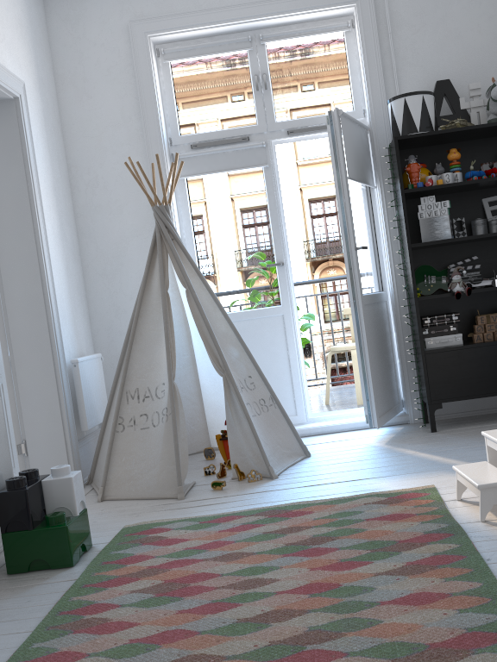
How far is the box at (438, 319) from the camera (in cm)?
448.9
